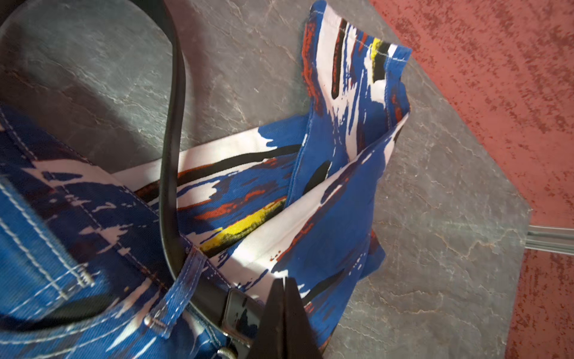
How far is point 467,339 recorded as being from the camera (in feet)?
0.945

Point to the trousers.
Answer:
(326,223)

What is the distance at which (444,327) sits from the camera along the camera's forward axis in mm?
273

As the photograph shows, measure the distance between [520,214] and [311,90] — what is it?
463 mm

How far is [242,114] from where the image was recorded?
7.78 inches

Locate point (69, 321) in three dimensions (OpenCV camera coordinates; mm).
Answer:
(-96, 60, 90)

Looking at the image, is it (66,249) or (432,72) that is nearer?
(66,249)

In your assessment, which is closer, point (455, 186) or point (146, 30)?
point (146, 30)

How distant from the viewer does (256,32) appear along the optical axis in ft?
0.694

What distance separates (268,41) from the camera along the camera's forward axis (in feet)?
0.707

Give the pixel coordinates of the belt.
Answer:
(172, 124)

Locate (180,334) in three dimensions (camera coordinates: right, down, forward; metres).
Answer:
(-0.060, 0.086, 0.118)

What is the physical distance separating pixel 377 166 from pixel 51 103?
278 millimetres

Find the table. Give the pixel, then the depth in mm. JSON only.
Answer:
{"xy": [435, 248], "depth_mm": 281}

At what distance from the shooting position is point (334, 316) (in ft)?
0.655

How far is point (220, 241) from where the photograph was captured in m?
0.172

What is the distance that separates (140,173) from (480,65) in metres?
0.415

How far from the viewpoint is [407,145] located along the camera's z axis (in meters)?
0.281

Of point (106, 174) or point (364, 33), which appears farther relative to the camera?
point (364, 33)

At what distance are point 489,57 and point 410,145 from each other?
0.442 feet
